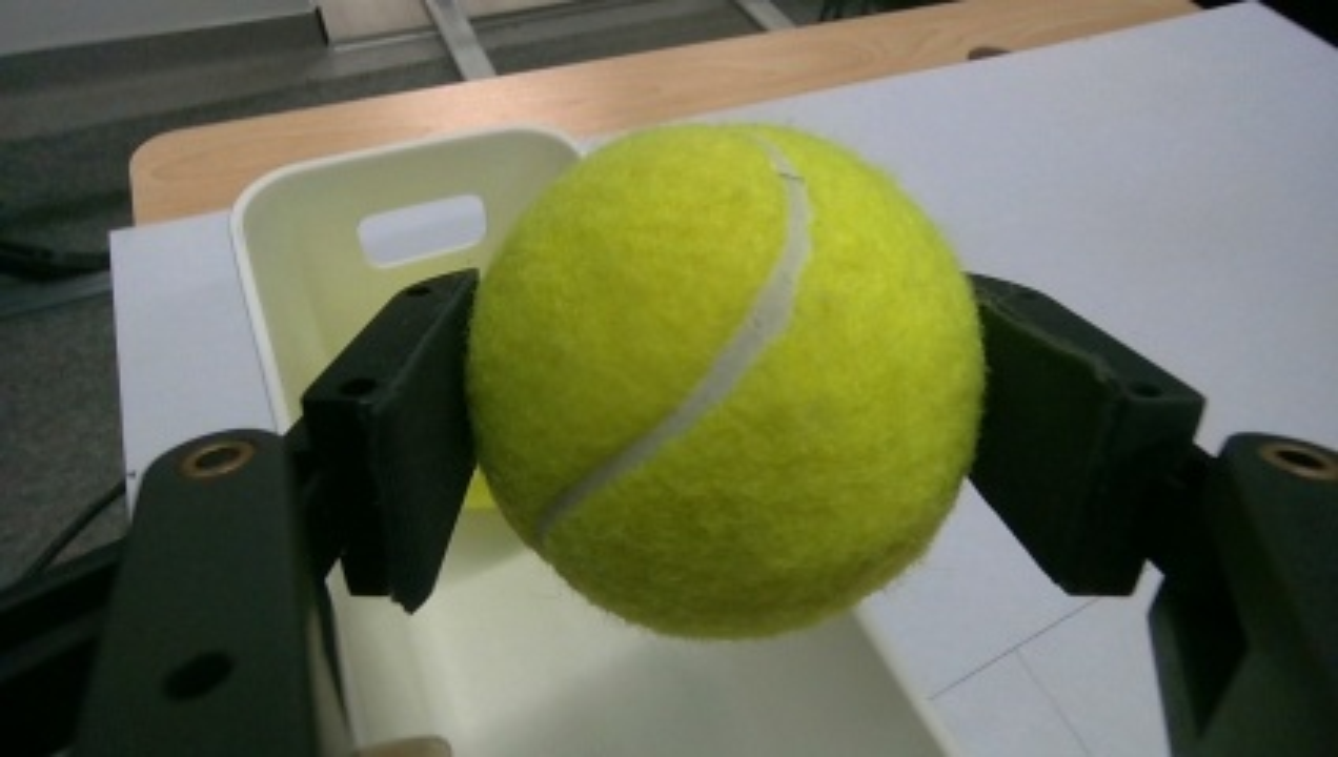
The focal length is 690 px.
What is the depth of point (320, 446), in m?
0.075
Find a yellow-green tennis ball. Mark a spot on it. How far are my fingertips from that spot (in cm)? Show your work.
Where the fingertips would meet: at (699, 349), depth: about 10.8 cm
Yellow-green tennis ball: at (727, 364), depth: about 7.3 cm
Forward = object depth - fingertip depth = 7.3 - 10.8 = -3.5 cm
Right of the fingertips: about 0.1 cm
Down from the fingertips: about 0.3 cm
Total distance = sqrt(forward^2 + right^2 + down^2) = sqrt((-3.5)^2 + 0.1^2 + 0.3^2) = 3.5 cm
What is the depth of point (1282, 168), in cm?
42.2
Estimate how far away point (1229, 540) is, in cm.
6.5
